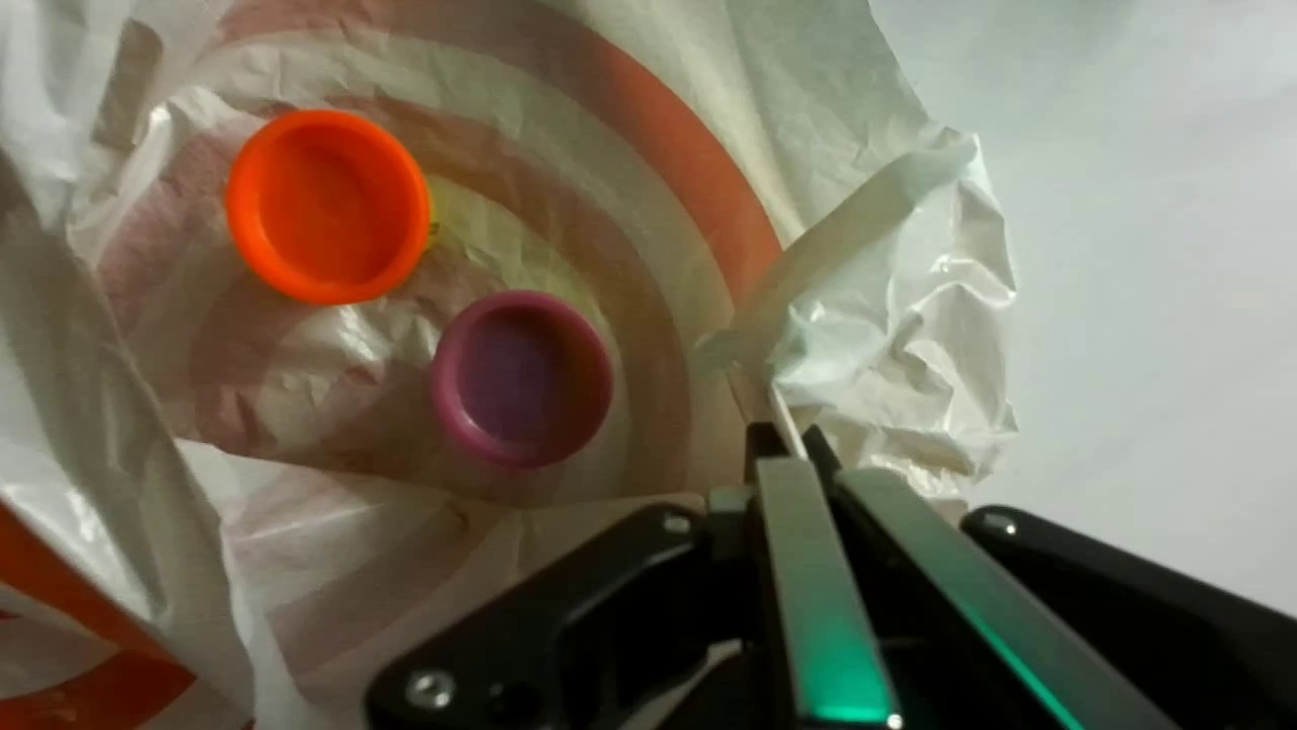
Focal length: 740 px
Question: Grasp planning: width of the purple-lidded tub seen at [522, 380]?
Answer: About 0.053 m.

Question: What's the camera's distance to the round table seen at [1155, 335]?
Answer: About 0.277 m from the camera.

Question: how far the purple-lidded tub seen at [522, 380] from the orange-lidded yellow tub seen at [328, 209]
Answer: Roughly 0.070 m in a straight line.

